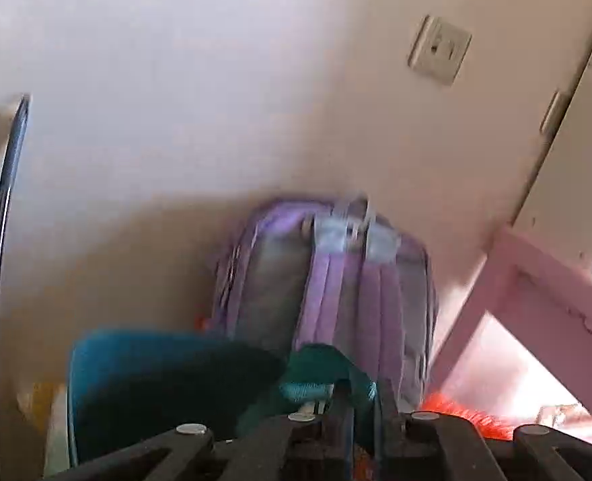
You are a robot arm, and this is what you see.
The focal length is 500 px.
Has pixel (x=11, y=419) got more than 400 millimetres of space between it and the camera? Yes or no? -> Yes
If I drew a straight line from pixel (x=133, y=96) to pixel (x=2, y=385), how long would it be (millimeters)? Leave out the unit. -> 510
Tell me which of pixel (x=167, y=462) and pixel (x=2, y=385) is more distant from the lens. -> pixel (x=2, y=385)
between pixel (x=520, y=73) and pixel (x=133, y=96) which is further from camera -> pixel (x=520, y=73)
Compute the depth of pixel (x=387, y=262) in camera coordinates. Report lengths in millimeters. Leave out the unit. -> 705
How far is pixel (x=27, y=468) from me, looking through this camera (millimeters)? Leave out the unit. -> 783
Roughly how far is pixel (x=27, y=468) from pixel (x=167, y=462) in the actual scene (millimeters)? Leave out the unit. -> 941
